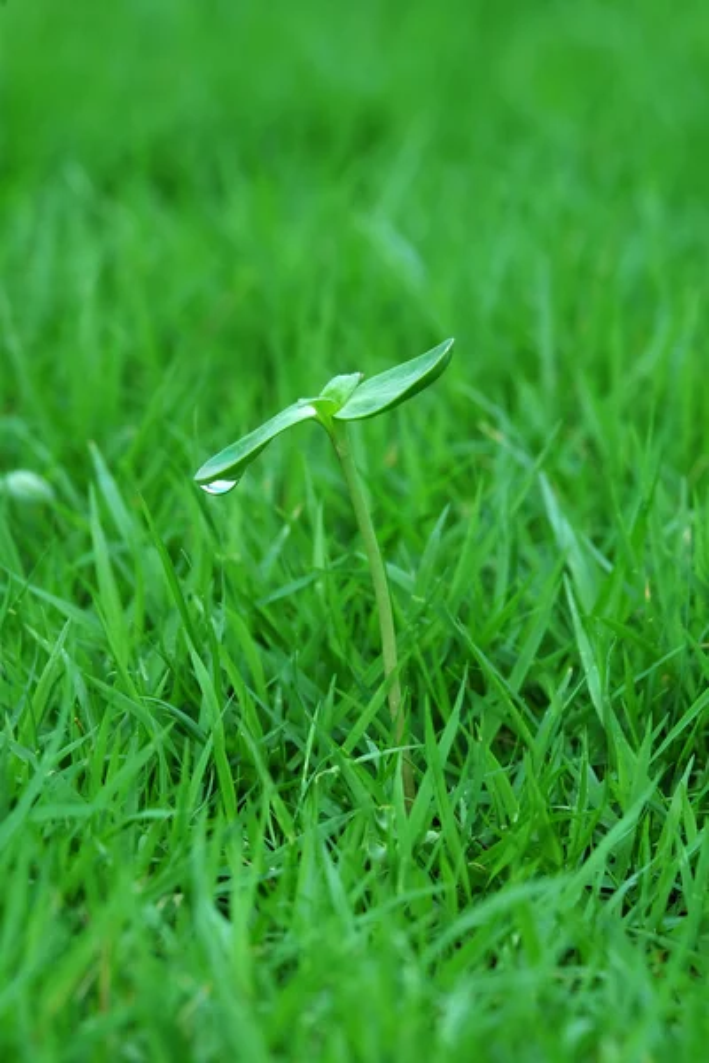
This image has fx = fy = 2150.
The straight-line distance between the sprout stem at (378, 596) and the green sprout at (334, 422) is 3.1 centimeters.
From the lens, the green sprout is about 35.4 centimeters away.
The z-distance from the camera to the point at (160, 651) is 38.8 centimeters.
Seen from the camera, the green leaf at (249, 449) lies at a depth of 33.8 centimeters.
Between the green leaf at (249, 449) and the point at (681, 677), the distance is 10.1 centimeters.
